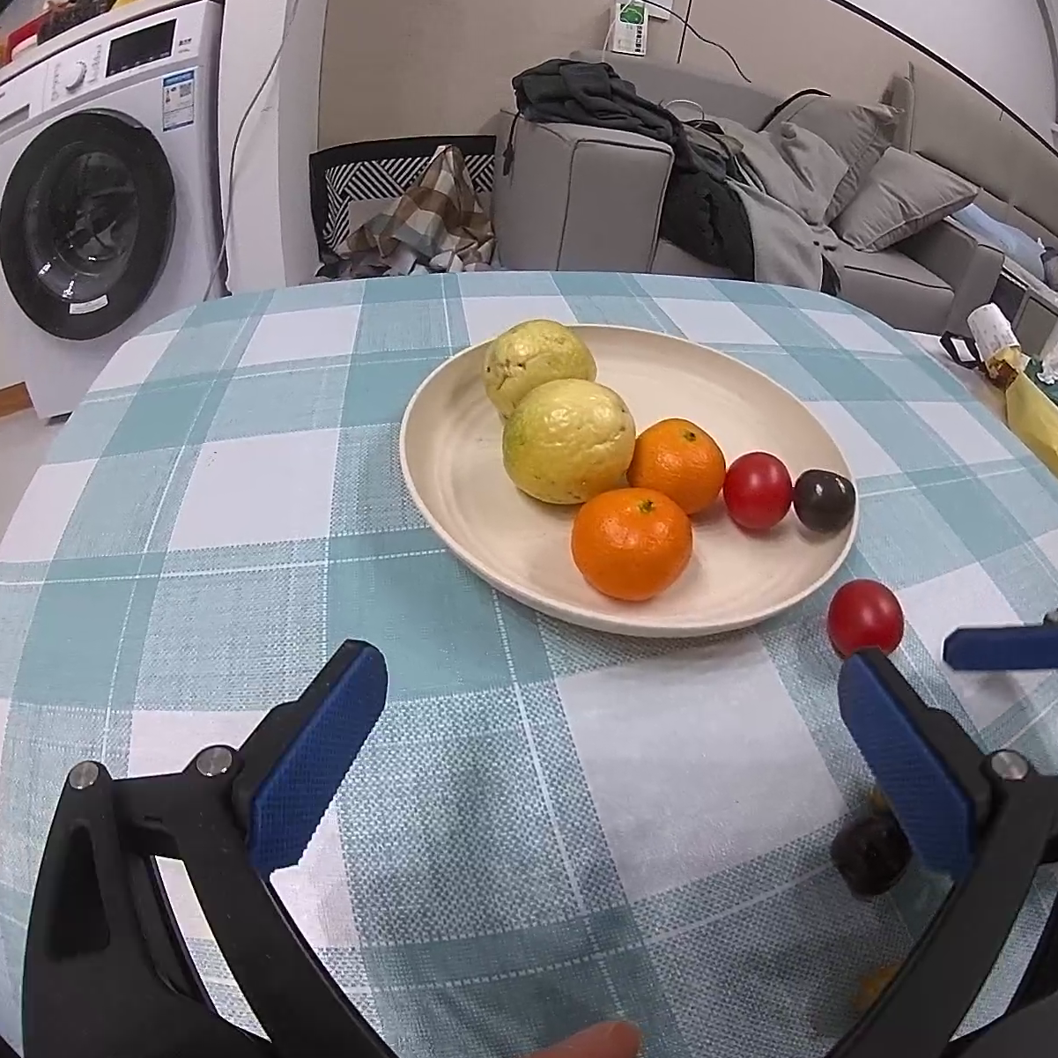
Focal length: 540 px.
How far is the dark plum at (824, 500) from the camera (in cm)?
21.9
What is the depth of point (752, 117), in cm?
136.0
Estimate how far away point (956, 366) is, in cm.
71.2
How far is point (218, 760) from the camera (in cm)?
6.2
